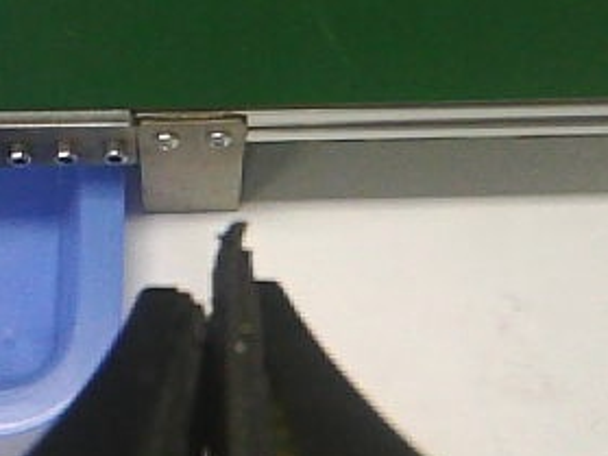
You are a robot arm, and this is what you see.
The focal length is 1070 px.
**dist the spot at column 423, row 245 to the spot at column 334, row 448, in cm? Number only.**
30.7

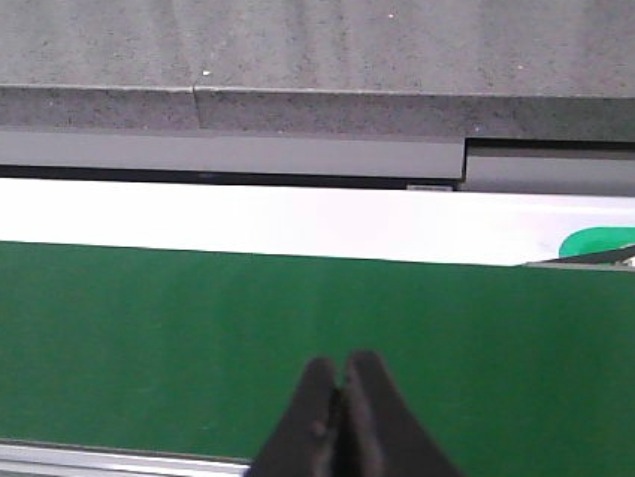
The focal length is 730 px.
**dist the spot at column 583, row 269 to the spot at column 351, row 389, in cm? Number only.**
36.4

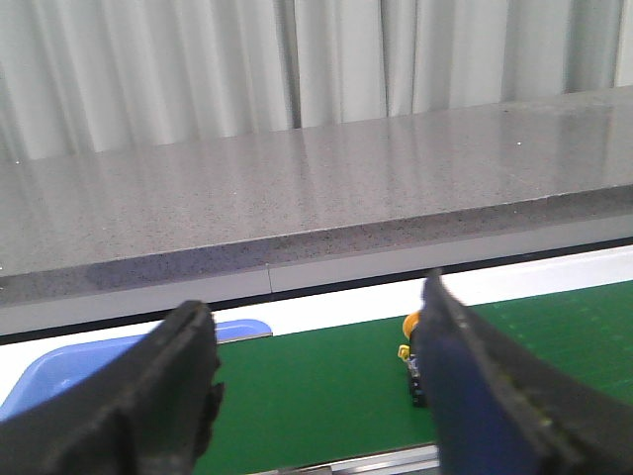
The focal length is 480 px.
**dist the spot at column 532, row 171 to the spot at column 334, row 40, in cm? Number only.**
64.6

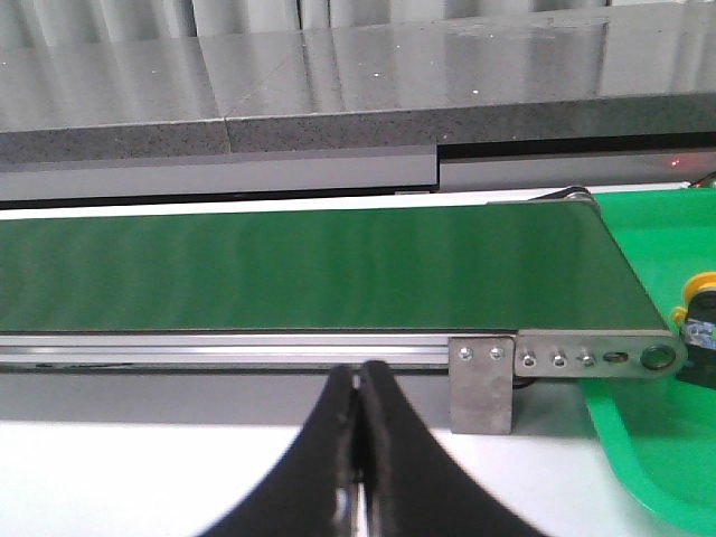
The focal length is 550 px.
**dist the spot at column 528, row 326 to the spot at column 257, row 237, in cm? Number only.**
20.1

